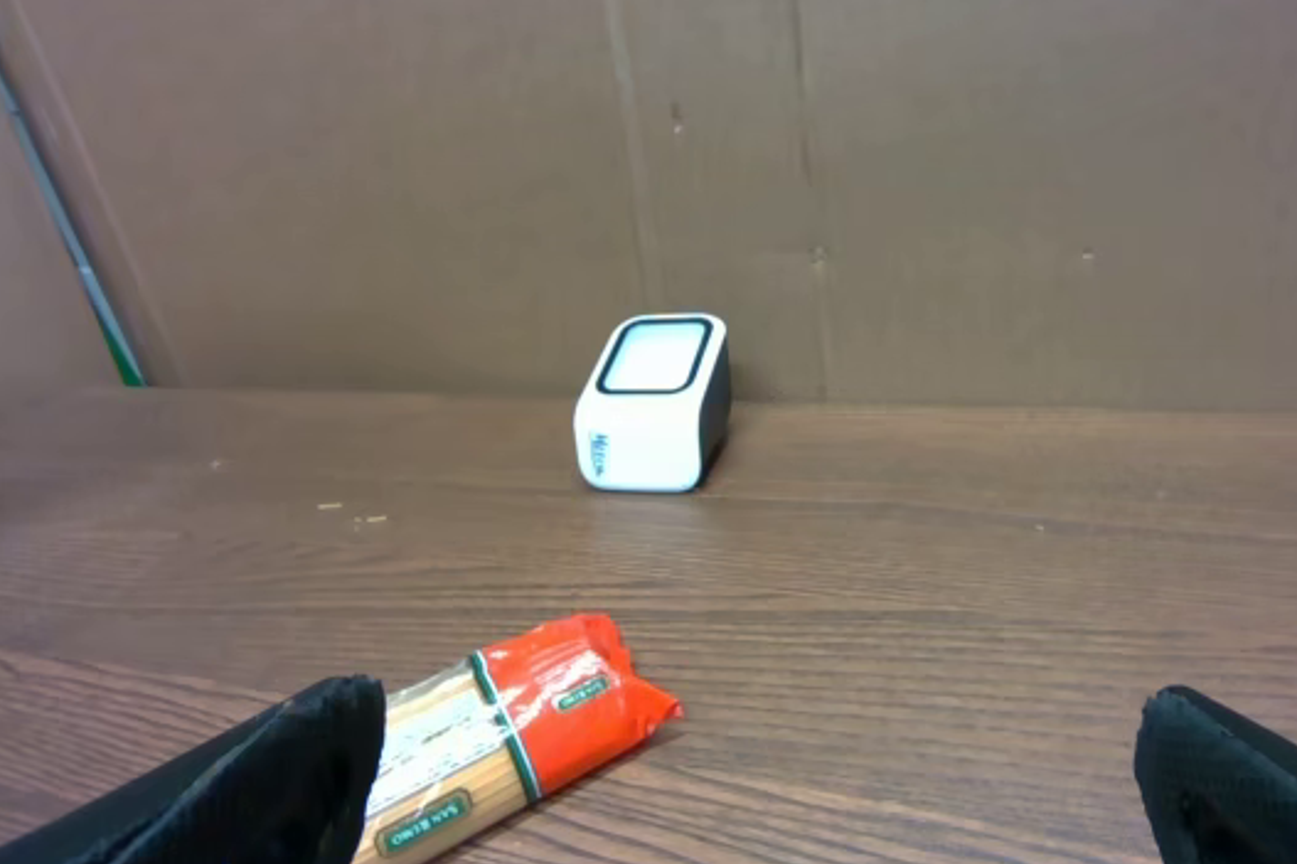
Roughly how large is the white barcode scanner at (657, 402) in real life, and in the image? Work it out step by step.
Physical span ≈ 10.6 cm
Edges: (579, 402), (729, 402)
Span in the image = 729 - 579 = 150 px
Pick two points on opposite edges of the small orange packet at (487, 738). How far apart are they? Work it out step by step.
Physical span ≈ 6.5 cm
Edges: (451, 670), (524, 807)
Span in the image = sqrt((524 - 451)^2 + (807 - 670)^2) = 155 px
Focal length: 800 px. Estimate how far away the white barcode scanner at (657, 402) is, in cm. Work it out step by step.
Depth = focal length * physical span / span in the image = 800 * 10.6 / 150 = 56.5 cm
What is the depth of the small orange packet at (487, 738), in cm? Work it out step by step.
Depth = focal length * physical span / span in the image = 800 * 6.5 / 155 = 33.5 cm
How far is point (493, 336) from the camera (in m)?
0.751
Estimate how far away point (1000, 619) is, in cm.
39.2
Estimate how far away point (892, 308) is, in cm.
61.3
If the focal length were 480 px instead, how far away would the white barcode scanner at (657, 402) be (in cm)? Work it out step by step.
Depth = focal length * physical span / span in the image = 480 * 10.6 / 150 = 33.9 cm
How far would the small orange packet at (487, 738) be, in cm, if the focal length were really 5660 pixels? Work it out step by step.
Depth = focal length * physical span / span in the image = 5660 * 6.5 / 155 = 237.4 cm
